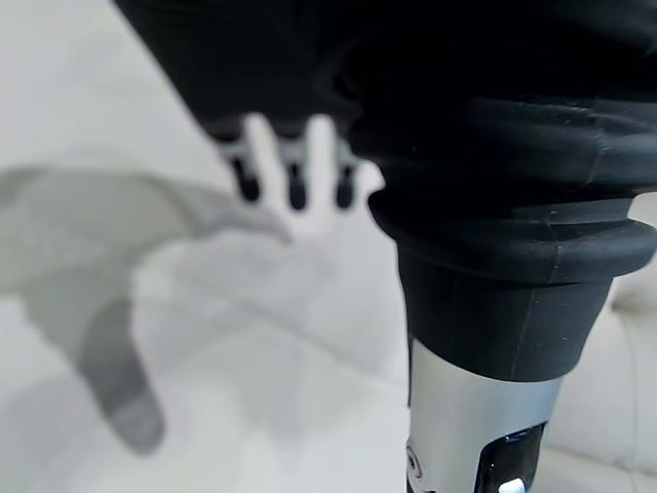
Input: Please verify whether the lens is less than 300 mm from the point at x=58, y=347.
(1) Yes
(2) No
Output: 1
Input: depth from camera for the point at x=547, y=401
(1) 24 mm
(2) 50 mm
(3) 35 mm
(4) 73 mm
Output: 4
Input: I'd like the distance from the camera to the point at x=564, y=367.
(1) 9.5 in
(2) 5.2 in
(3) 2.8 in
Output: 3
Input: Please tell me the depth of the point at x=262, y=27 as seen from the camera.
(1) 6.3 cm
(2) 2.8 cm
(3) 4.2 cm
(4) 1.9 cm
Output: 1
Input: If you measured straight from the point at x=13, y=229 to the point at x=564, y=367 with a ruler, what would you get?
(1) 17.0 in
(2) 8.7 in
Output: 2
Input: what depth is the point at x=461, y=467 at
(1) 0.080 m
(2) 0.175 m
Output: 1
